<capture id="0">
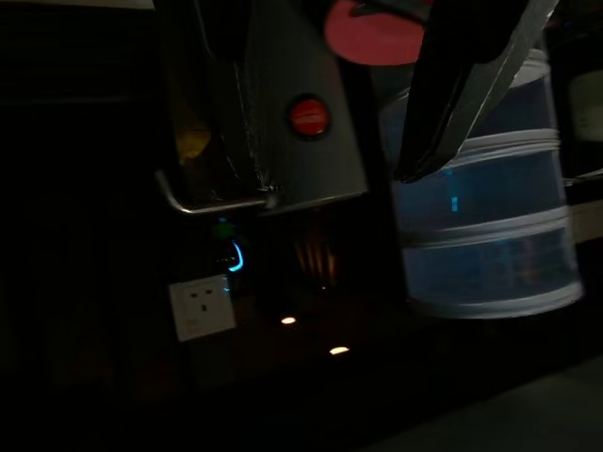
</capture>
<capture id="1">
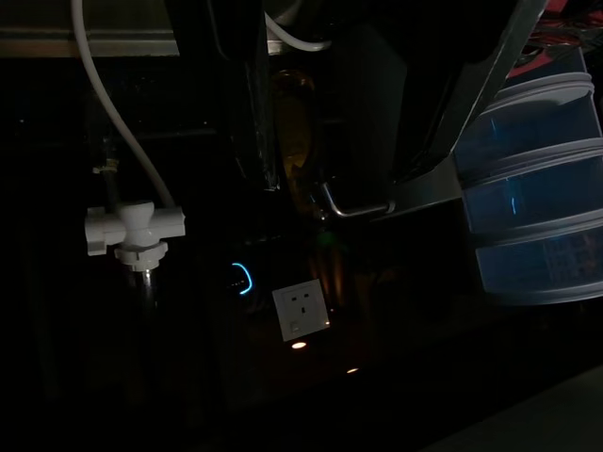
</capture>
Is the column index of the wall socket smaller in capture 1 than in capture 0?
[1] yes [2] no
[2] no
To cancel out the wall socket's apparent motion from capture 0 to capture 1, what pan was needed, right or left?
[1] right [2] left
[1] right
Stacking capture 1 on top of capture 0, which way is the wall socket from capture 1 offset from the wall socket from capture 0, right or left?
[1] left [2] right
[2] right
